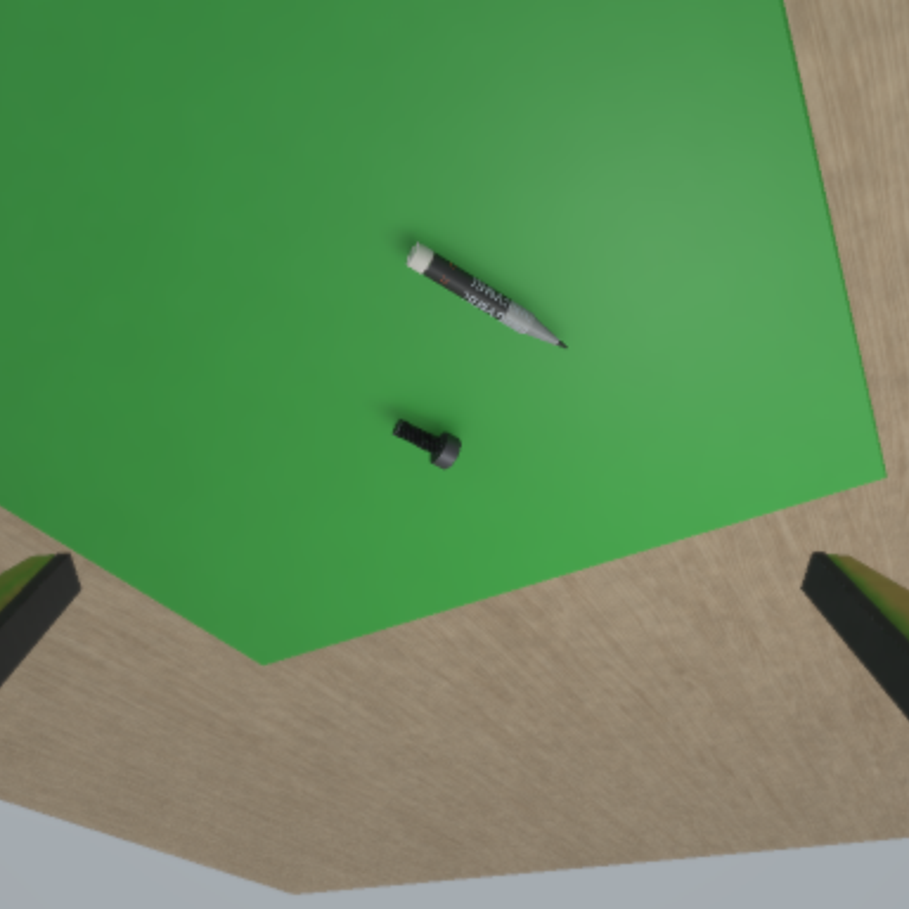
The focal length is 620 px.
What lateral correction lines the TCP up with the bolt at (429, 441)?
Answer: 0.4 in left
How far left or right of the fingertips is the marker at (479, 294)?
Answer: 0.7 in right
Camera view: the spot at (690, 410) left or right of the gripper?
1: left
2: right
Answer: 2
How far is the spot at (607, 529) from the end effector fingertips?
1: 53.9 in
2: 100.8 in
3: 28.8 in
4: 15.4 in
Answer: 4
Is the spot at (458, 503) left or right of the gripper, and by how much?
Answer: 0.4 in right
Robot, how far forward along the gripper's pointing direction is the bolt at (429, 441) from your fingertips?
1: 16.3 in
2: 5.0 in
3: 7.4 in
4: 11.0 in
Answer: 4
